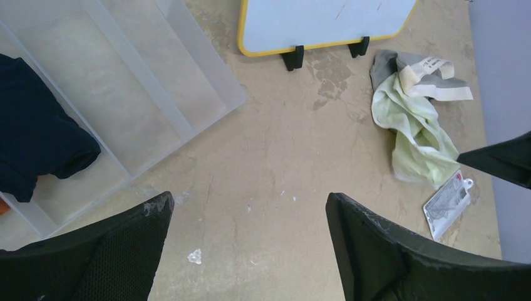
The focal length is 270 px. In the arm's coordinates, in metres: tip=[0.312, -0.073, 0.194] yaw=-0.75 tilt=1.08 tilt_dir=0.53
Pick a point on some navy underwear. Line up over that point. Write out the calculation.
Navy underwear: pixel (37, 137)
Going straight down, the gripper lands at: (185, 199)
Error right in the image ~ -0.124 m
Error up in the image ~ 0.045 m
Image right, in the arm's axes = (cos(yaw), sin(yaw)) = (cos(-0.75), sin(-0.75)) = (0.732, -0.682)
Image up, in the arm's axes = (-sin(yaw), cos(yaw)) = (0.682, 0.732)
Move = error right * image right + error up * image up = -0.124 * (0.732, -0.682) + 0.045 * (0.682, 0.732) = (-0.060, 0.118) m
Goal = tip + move = (0.312, -0.073) + (-0.060, 0.118) = (0.252, 0.045) m
Length of the move = sqrt((-0.060)**2 + 0.118**2) = 0.132 m
Lined up before moving (within 0.02 m)? 0.132 >= 0.02, so no
